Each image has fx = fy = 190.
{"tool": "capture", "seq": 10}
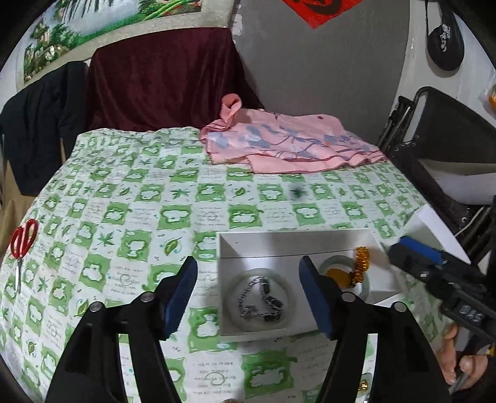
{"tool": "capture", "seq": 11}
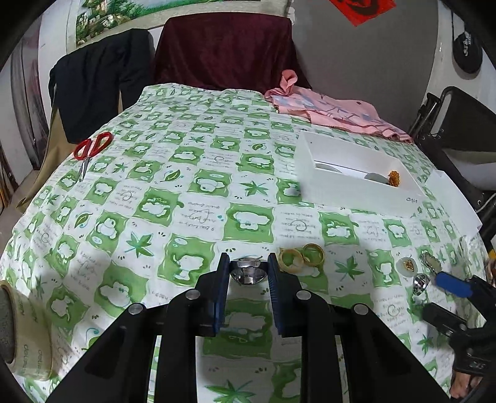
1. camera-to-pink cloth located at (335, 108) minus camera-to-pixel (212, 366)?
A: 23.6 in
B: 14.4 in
B
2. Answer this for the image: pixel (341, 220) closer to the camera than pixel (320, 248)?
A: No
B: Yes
A
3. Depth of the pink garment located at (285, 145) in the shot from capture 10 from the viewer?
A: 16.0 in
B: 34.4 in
A
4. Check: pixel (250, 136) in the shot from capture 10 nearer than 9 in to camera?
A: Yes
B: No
B
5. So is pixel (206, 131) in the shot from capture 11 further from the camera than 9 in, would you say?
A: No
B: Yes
B
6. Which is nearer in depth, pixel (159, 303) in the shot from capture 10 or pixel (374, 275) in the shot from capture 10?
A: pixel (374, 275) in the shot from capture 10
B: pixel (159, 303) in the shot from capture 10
B
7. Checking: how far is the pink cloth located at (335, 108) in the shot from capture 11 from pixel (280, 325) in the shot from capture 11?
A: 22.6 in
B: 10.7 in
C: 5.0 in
A
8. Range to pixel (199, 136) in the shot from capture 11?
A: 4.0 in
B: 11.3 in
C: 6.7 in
B
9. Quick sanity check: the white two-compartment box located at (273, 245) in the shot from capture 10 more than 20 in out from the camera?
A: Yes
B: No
B
